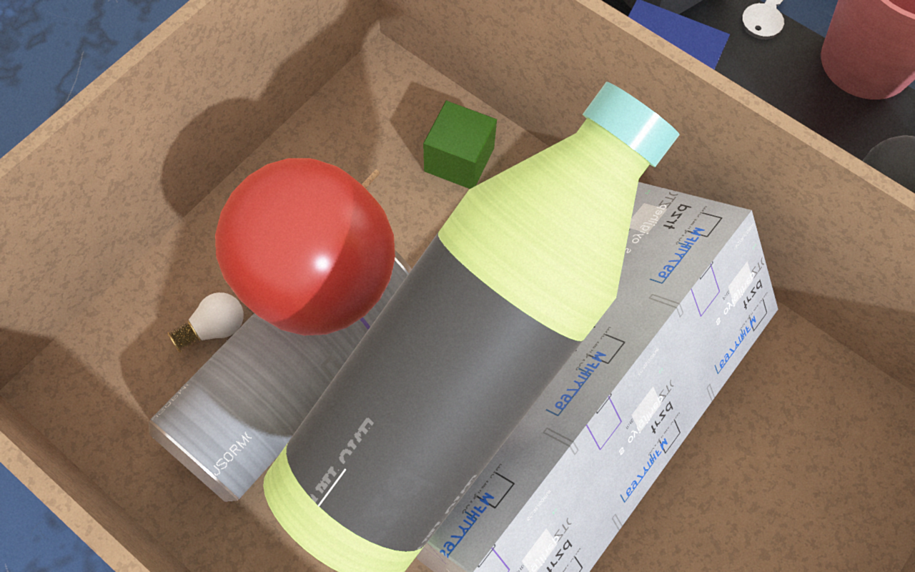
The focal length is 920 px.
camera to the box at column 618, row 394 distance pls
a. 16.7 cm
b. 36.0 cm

b

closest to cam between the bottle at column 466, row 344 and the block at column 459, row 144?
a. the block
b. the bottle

b

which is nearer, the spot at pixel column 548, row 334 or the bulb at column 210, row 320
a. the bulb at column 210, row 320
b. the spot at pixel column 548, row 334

b

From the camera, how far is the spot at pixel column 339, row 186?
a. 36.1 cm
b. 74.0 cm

a

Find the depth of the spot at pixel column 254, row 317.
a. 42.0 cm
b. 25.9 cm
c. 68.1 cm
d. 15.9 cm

a

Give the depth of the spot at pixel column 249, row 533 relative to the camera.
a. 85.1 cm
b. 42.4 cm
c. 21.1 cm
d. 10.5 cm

b

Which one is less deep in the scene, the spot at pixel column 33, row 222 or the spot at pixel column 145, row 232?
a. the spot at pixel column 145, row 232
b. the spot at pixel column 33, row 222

b

